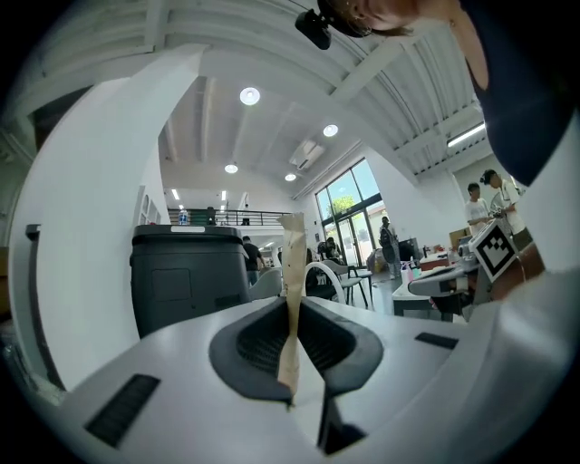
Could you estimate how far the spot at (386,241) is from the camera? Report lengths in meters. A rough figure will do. Roughly 2.77 meters
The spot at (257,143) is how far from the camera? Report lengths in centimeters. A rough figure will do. Roughly 476 centimeters
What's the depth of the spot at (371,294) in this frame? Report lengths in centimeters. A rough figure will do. Roughly 202 centimeters
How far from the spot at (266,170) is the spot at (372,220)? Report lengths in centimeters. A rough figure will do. Roughly 511 centimeters
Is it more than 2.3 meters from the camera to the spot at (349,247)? Yes
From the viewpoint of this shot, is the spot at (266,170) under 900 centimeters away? Yes
